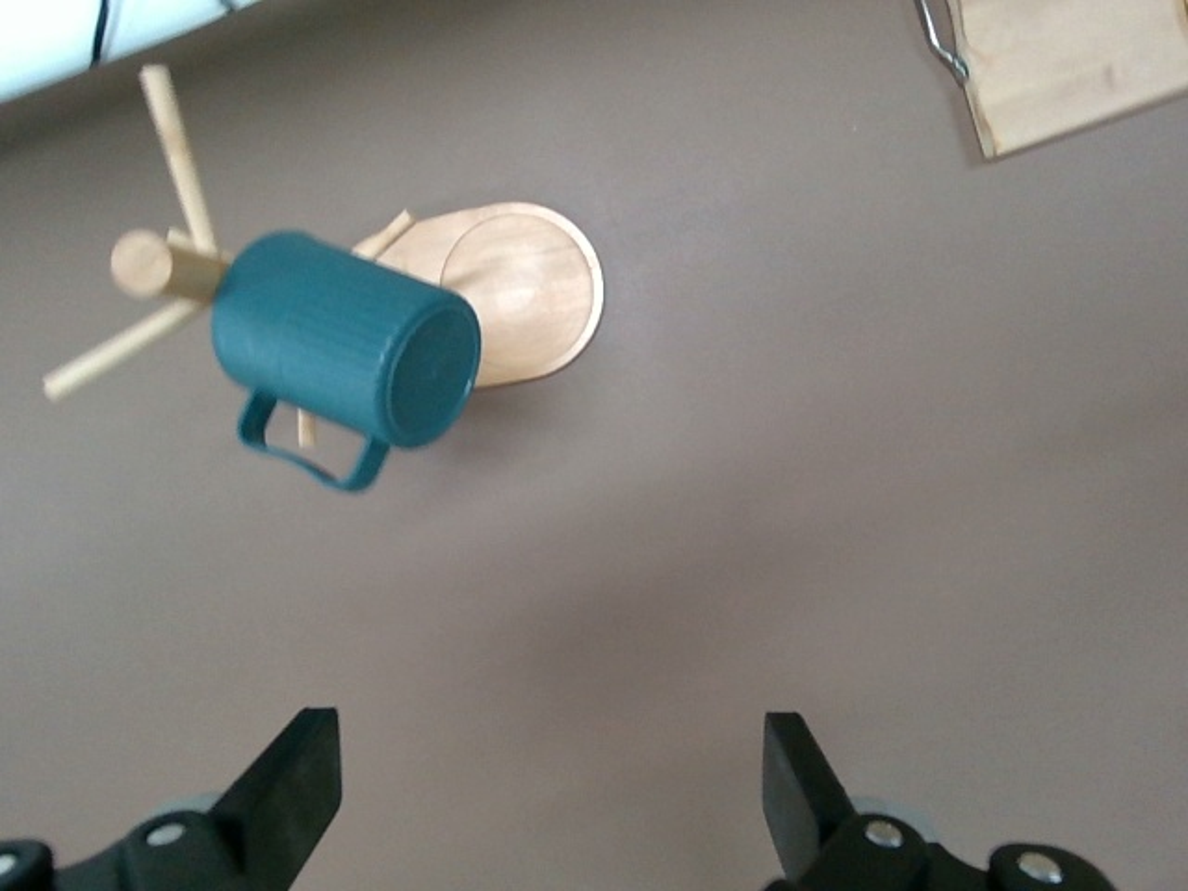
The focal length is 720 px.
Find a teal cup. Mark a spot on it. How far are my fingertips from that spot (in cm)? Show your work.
Where the fingertips would meet: pixel (554, 725), depth ~ 16.4 cm
Teal cup: pixel (320, 329), depth ~ 31.1 cm
Ahead = object depth - fingertip depth = 31.1 - 16.4 = 14.7 cm
Right of the fingertips ~ -11.1 cm
Down from the fingertips ~ -11.6 cm
Distance = sqrt(ahead**2 + right**2 + down**2) = sqrt(14.7**2 + (-11.1)**2 + (-11.6)**2) = 21.8 cm
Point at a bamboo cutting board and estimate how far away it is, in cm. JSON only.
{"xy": [1058, 65], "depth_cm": 54.1}
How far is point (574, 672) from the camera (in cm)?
59.8
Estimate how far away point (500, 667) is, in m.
0.597
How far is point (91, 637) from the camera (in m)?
0.590
